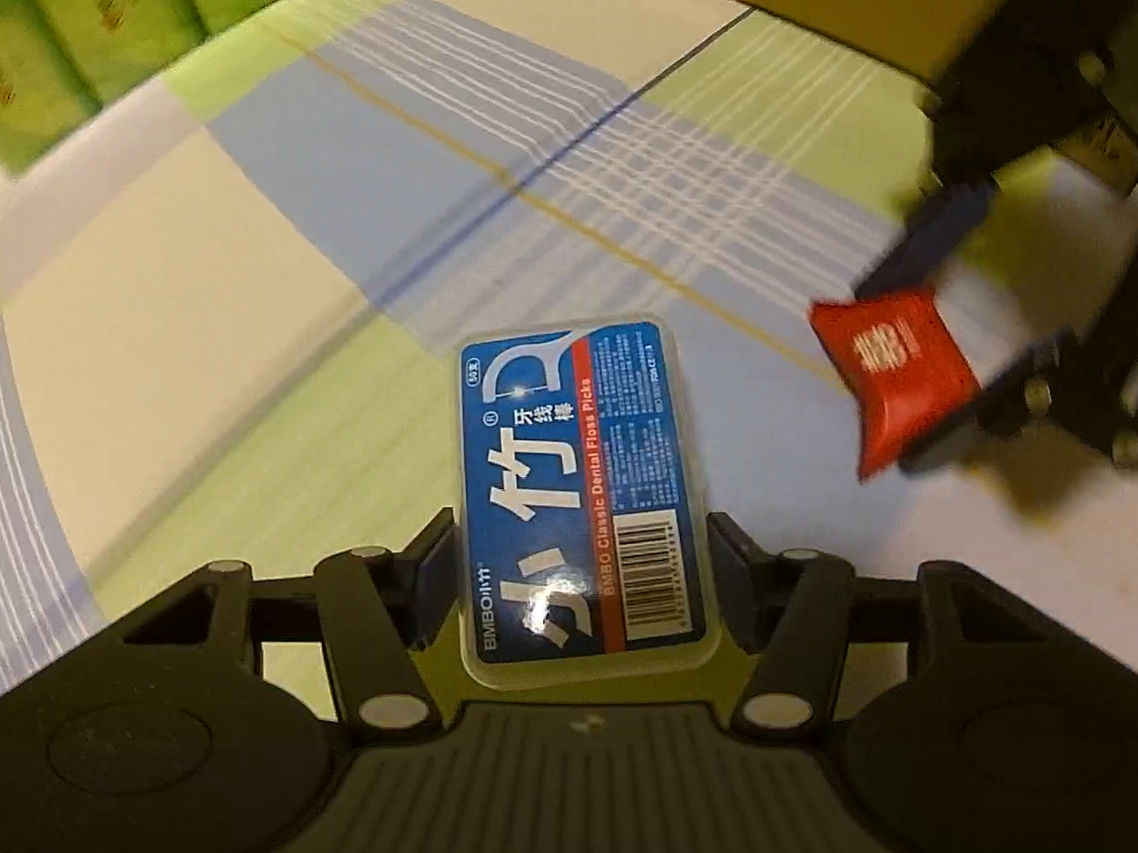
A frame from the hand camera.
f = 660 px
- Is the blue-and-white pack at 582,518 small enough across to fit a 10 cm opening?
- Yes.
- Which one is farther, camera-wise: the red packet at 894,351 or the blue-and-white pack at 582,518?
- The red packet.
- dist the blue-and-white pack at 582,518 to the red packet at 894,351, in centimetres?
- 10.5 cm.
